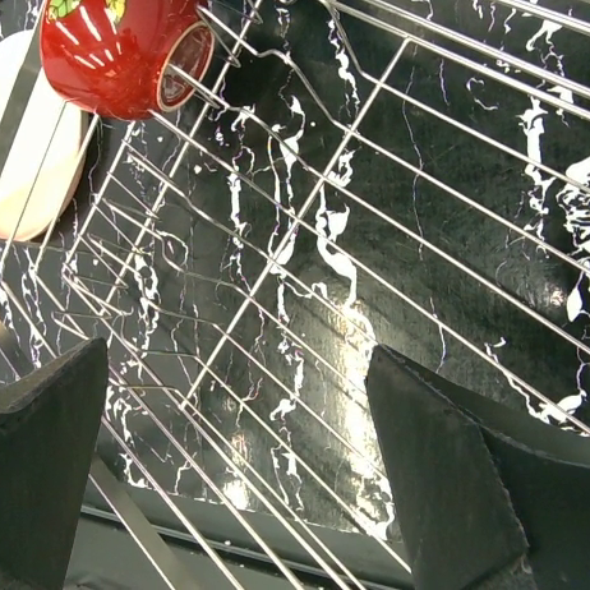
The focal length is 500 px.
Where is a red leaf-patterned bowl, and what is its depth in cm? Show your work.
Position in the image: (115, 33)
Opposite edges: (41, 48), (212, 48)
Apparent size = 212 - 41 = 171 px
True size: about 9.9 cm
Depth = focal length * true size / apparent size = 500 * 9.9 / 171 = 28.9 cm
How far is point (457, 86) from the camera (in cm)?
28.1
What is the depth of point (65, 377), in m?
0.116
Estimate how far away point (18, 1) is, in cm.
51.7
